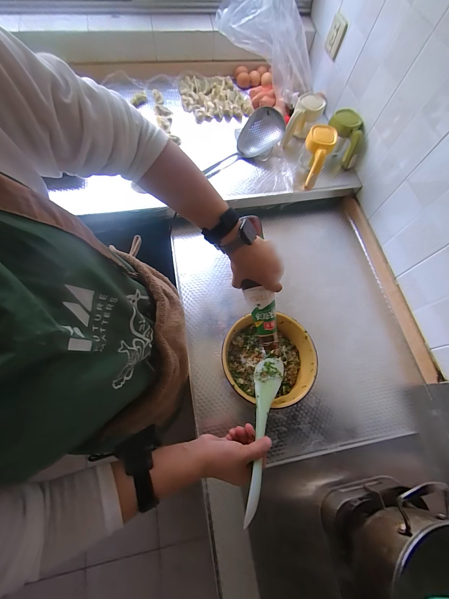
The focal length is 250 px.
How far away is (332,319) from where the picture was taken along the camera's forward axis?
27.44 inches

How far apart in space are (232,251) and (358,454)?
2.367ft

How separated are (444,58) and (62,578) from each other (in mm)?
1984

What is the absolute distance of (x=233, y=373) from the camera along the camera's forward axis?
56.9 centimetres

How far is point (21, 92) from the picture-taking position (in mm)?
203

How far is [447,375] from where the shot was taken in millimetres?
608

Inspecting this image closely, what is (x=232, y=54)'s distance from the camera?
0.867m

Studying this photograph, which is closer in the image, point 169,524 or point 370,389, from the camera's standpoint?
point 370,389

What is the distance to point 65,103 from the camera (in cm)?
23.5

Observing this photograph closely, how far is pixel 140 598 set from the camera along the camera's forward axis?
3.320ft

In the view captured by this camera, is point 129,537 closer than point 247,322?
No

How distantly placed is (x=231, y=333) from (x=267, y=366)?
0.336 ft

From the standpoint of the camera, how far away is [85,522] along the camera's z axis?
29.8 cm

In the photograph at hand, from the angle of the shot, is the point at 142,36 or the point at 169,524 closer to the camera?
the point at 142,36

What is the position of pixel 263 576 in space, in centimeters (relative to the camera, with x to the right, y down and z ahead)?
(9.1, 65.0, 61.1)

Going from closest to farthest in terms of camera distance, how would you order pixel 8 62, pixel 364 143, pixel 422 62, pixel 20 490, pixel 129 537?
pixel 8 62
pixel 20 490
pixel 422 62
pixel 364 143
pixel 129 537

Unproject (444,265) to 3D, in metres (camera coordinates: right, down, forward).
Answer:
(0.492, -0.077, 0.584)

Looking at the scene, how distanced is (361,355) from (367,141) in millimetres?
608

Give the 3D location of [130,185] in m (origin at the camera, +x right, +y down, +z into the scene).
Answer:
(-0.266, -0.322, 0.707)

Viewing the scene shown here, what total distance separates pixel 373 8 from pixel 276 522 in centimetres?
131.4

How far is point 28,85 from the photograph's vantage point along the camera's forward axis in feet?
0.670

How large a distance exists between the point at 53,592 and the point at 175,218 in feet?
4.833

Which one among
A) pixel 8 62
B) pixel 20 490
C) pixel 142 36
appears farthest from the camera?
pixel 142 36
